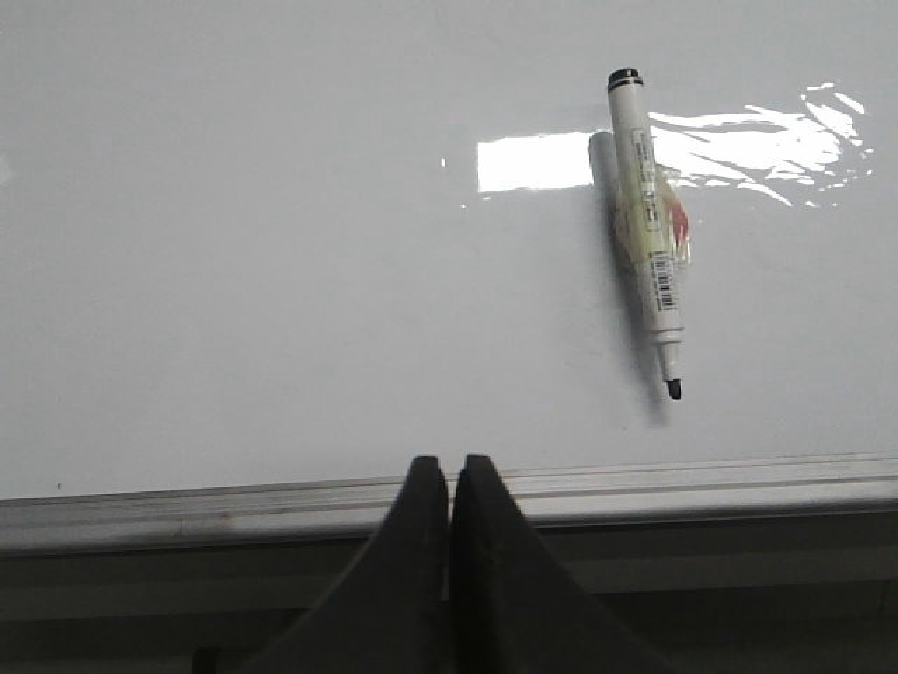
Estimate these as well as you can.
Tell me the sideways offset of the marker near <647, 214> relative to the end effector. right 8.1 cm
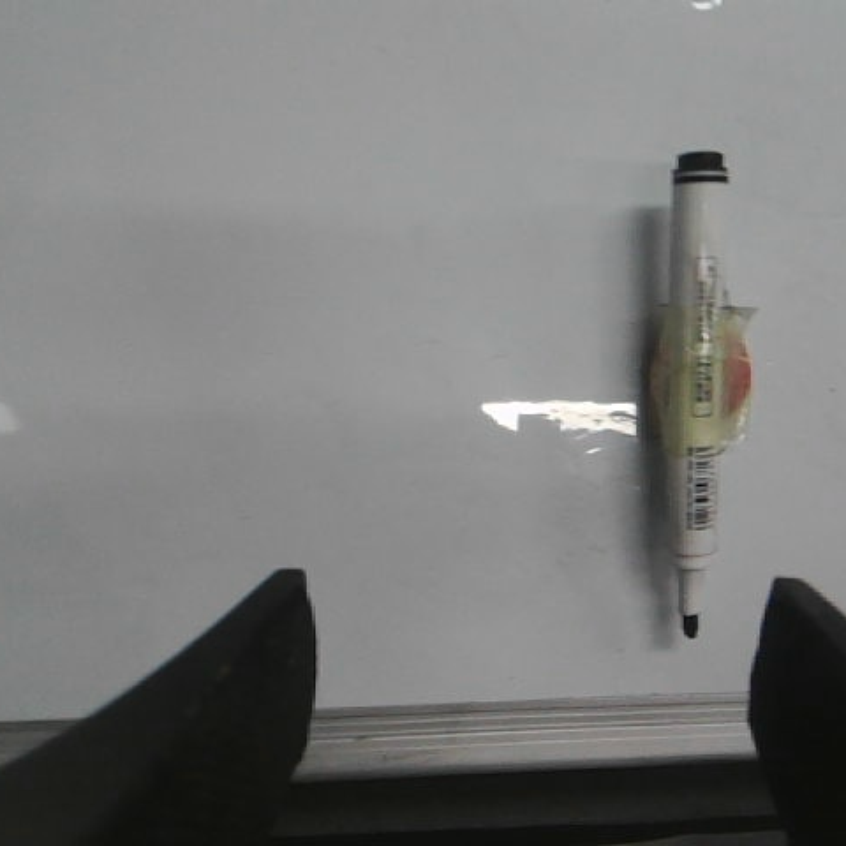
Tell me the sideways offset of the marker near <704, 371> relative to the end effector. right 4.7 cm
